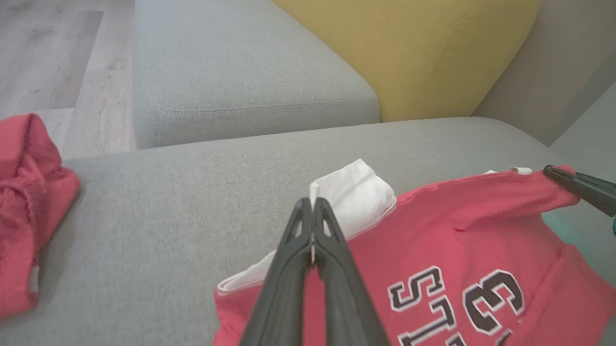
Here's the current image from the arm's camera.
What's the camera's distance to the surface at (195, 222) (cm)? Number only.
23.8
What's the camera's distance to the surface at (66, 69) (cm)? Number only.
106.1
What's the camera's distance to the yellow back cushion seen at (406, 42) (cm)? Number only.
60.3
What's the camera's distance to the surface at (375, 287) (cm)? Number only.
21.4
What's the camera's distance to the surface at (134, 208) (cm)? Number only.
24.1
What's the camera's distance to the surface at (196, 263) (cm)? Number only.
20.9
